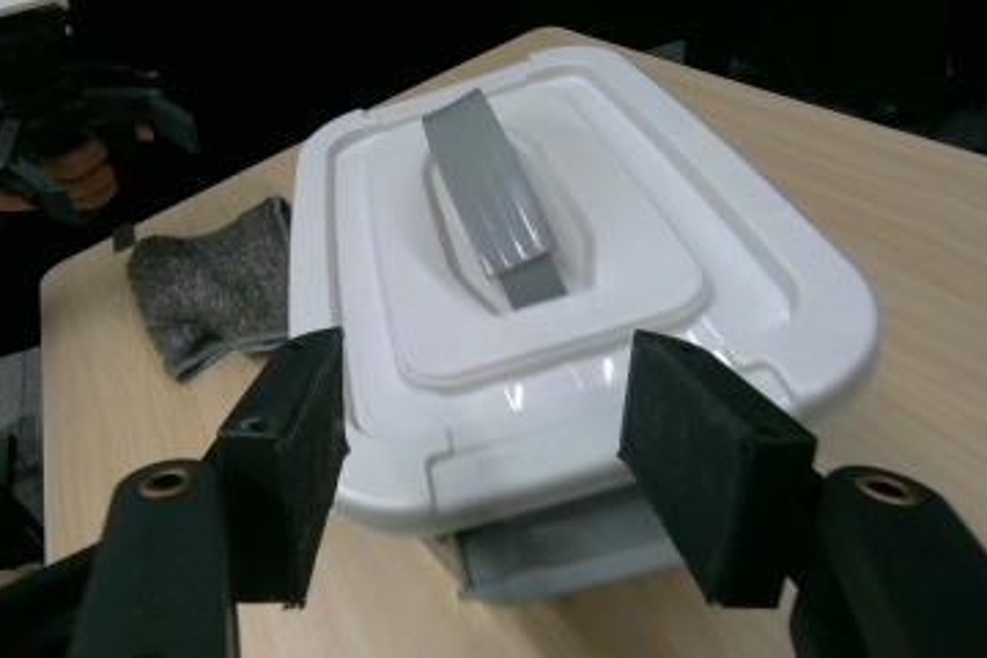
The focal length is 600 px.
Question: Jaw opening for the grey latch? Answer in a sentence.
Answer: The width across the grey latch works out to 2.5 centimeters.

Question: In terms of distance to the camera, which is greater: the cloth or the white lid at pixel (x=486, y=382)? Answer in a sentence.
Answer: Of the cloth and the white lid at pixel (x=486, y=382), the camera is farther from the cloth.

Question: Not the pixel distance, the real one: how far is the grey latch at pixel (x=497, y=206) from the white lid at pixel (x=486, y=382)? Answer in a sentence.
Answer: As the crow flies, the grey latch at pixel (x=497, y=206) to the white lid at pixel (x=486, y=382) is 6.1 centimeters.

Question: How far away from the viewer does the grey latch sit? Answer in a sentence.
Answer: Relative to the camera, the grey latch sits at a depth of 19.8 centimeters.

